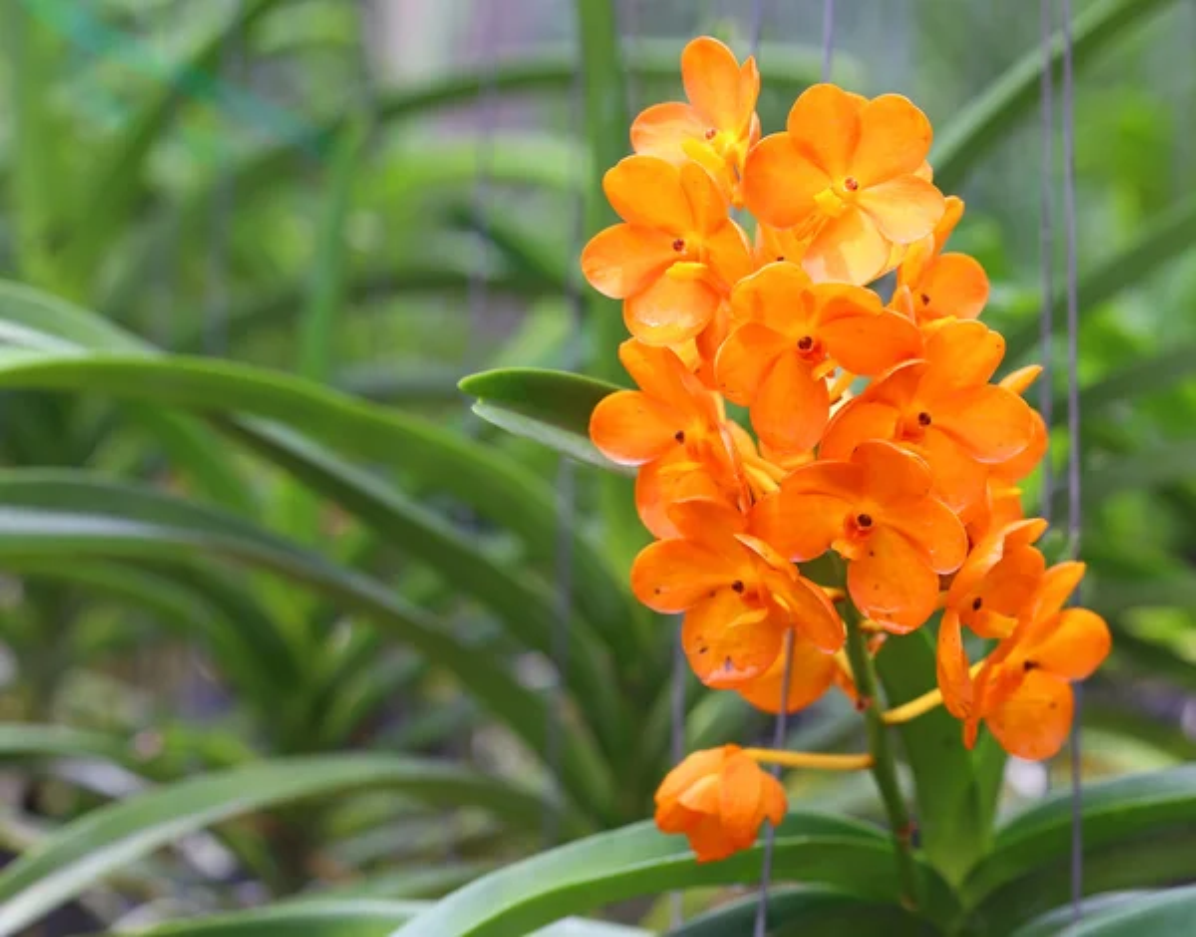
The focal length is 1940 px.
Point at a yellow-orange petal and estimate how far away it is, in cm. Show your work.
Position in the image: (894, 583)
Edge pixels: (872, 533), (915, 626)
Apparent size = √((915 − 872)² + (626 − 533)²) = 102 px
True size ≈ 2.3 cm
Depth = focal length × true size / apparent size = 1940 × 2.3 / 102 = 43.7 cm
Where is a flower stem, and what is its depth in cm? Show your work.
Position in the image: (884, 756)
Edge pixels: (848, 601), (915, 908)
Apparent size = √((915 − 848)² + (908 − 601)²) = 314 px
True size ≈ 7.9 cm
Depth = focal length × true size / apparent size = 1940 × 7.9 / 314 = 48.8 cm
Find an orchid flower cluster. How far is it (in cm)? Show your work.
Position in the image: (822, 427)
Edge pixels: (720, 44), (894, 720)
Apparent size = √((894 − 720)² + (720 − 44)²) = 698 px
True size ≈ 15.9 cm
Depth = focal length × true size / apparent size = 1940 × 15.9 / 698 = 44.2 cm
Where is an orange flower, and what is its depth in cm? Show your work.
Position in the image: (870, 529)
Edge pixels: (786, 479), (947, 573)
Apparent size = √((947 − 786)² + (573 − 479)²) = 186 px
True size ≈ 4.1 cm
Depth = focal length × true size / apparent size = 1940 × 4.1 / 186 = 42.8 cm
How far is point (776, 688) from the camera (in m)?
0.493
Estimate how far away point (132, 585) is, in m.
0.934
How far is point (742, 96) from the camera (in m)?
0.462
